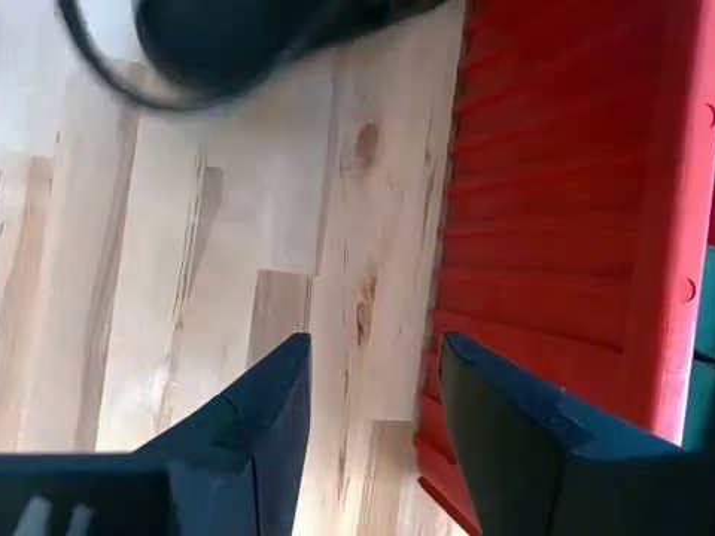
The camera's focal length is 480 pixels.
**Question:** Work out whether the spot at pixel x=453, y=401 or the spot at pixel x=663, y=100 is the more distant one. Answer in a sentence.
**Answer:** Comparing the spot at pixel x=453, y=401 with the spot at pixel x=663, y=100, the object at greater depth is the spot at pixel x=663, y=100.

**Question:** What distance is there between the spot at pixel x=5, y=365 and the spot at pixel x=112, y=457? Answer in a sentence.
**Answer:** From the spot at pixel x=5, y=365 to the spot at pixel x=112, y=457 it is 321 mm.

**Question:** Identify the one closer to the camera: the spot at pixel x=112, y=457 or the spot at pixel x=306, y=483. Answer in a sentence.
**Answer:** Between the spot at pixel x=112, y=457 and the spot at pixel x=306, y=483, the one closer to the camera is the spot at pixel x=112, y=457.

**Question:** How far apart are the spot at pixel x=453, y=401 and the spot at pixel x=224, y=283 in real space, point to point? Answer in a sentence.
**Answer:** The direct distance between the spot at pixel x=453, y=401 and the spot at pixel x=224, y=283 works out to 260 mm.

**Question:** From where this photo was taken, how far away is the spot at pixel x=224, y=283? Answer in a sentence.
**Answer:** The estimated depth of the spot at pixel x=224, y=283 from the camera is 331 mm.

